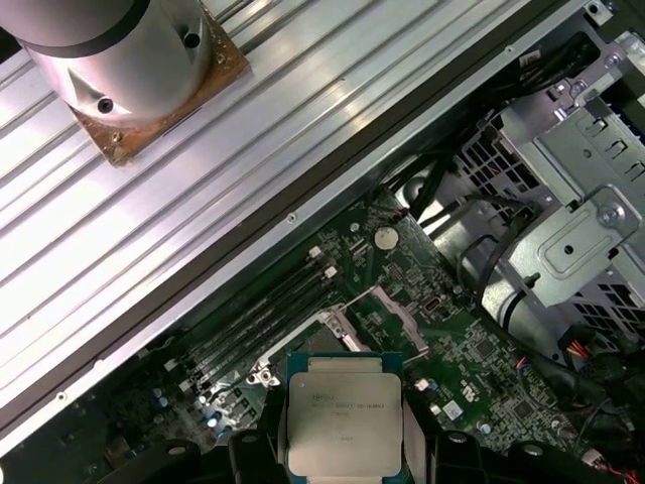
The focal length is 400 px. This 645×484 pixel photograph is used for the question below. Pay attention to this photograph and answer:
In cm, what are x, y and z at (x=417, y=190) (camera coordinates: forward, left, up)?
(35.9, -8.5, 5.1)

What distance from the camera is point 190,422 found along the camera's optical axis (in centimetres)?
32.7

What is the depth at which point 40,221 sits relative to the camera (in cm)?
36.5

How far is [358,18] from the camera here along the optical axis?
381 mm

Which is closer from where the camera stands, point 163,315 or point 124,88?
point 163,315

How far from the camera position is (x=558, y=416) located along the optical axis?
1.066 feet

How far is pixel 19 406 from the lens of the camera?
0.183 meters

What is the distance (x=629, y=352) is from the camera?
24.7 centimetres

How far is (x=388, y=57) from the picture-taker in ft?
1.228

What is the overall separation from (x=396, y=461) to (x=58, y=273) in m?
0.350

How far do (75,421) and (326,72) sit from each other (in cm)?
34.4

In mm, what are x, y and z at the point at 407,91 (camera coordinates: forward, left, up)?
(364, -78, 143)

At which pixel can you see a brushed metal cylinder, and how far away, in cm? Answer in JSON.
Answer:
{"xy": [121, 50], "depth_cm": 28.4}

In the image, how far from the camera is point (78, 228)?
36.5 centimetres

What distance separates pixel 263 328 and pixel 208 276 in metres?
0.154

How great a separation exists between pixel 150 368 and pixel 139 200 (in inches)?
5.95

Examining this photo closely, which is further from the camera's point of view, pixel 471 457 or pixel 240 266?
pixel 240 266

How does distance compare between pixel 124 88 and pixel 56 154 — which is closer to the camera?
pixel 124 88
